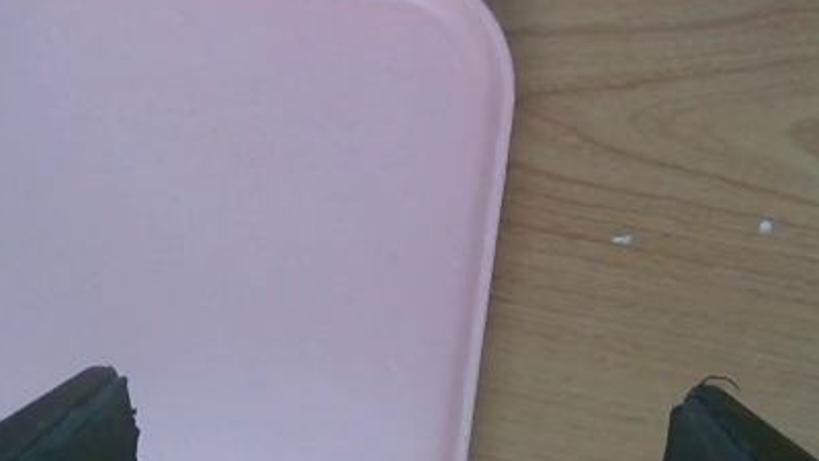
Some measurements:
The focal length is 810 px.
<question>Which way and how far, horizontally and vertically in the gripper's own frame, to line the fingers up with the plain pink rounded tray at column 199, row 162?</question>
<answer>The gripper should go 5.7 centimetres to the left and 2.7 centimetres down.</answer>
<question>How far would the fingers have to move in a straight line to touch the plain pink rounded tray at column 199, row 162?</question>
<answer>Around 13.5 centimetres, I'd say.</answer>
